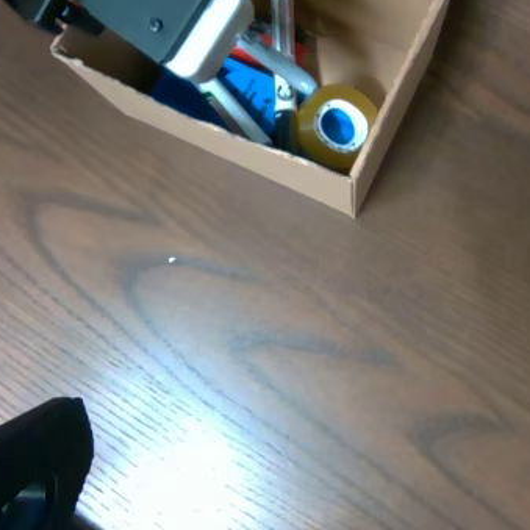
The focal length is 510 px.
Q: From fingertips to the box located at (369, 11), what's the distance?
A: 324 mm
Q: Along the gripper's forward direction, how far do the fingertips have left to the tape roll?
A: 270 mm
Q: sideways offset the tape roll vs gripper
A: right 9 mm
